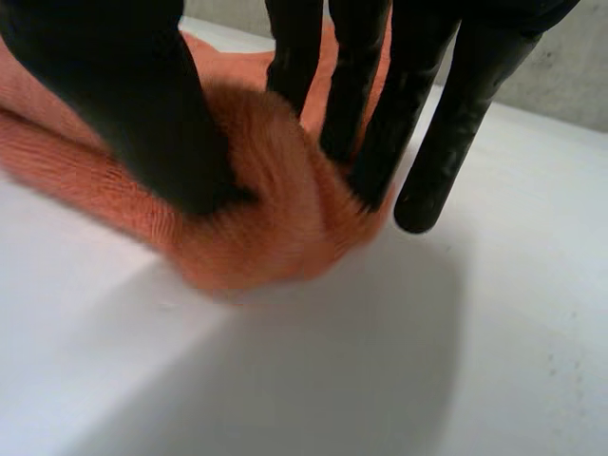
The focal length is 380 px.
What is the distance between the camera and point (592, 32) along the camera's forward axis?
0.49 metres

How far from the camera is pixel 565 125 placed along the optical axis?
21.26 inches

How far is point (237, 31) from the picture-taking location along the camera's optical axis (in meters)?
0.75

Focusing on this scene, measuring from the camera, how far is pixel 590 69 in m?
0.51

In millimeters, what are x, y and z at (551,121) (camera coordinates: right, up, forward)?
(371, 154, 548)

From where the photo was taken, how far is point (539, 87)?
1.787 ft

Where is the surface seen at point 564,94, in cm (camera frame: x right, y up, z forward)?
(37.9, 18.7, 53.2)

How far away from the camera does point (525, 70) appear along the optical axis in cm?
54.5

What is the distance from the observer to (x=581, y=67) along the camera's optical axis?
0.51 metres

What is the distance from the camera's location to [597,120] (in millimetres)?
525

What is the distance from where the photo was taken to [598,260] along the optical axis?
0.668 feet
